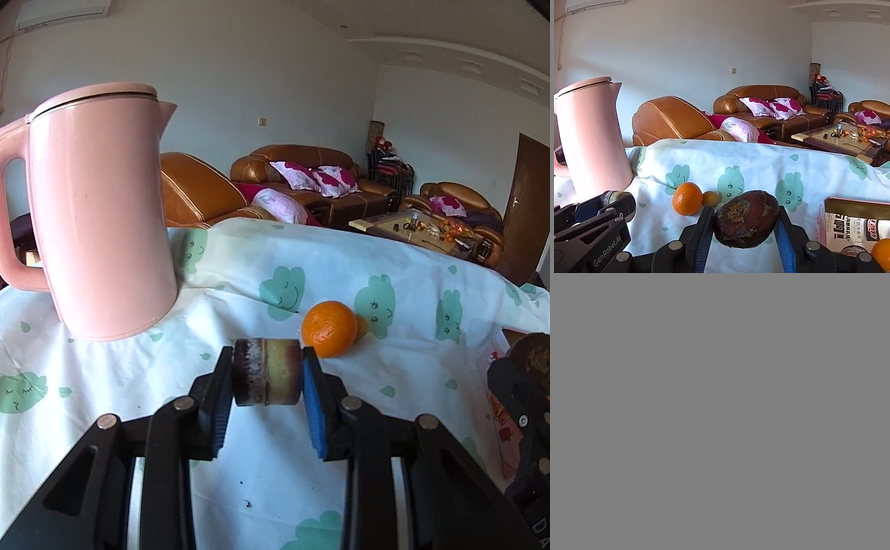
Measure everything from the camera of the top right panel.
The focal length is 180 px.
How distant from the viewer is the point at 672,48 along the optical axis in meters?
2.17

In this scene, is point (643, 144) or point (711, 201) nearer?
point (711, 201)

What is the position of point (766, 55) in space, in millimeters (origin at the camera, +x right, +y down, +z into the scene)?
(785, -1553, 3127)

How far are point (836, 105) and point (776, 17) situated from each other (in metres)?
2.28

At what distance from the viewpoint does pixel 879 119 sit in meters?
2.41

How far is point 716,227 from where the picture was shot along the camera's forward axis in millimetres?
96

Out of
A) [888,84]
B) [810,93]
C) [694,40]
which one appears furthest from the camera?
[810,93]

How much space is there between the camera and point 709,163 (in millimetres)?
298

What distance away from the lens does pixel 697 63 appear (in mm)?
2432

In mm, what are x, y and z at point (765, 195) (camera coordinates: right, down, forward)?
(27, 36, 106)

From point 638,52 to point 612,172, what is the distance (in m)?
2.17

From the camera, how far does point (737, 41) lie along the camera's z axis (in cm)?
272.2

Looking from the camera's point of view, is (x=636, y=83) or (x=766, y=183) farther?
(x=636, y=83)

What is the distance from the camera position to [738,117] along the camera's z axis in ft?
7.35

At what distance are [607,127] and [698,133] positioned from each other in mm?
868

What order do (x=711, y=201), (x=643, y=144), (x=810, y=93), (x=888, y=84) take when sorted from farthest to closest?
(x=810, y=93)
(x=888, y=84)
(x=643, y=144)
(x=711, y=201)

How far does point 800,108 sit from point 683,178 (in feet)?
10.08

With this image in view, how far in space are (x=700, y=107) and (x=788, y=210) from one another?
98.25 inches

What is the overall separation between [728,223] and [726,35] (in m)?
2.99

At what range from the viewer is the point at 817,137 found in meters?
1.53

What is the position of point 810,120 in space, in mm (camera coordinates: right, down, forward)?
(1395, -292, 2638)

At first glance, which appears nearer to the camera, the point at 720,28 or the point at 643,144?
the point at 643,144

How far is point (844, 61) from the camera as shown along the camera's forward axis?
3328mm
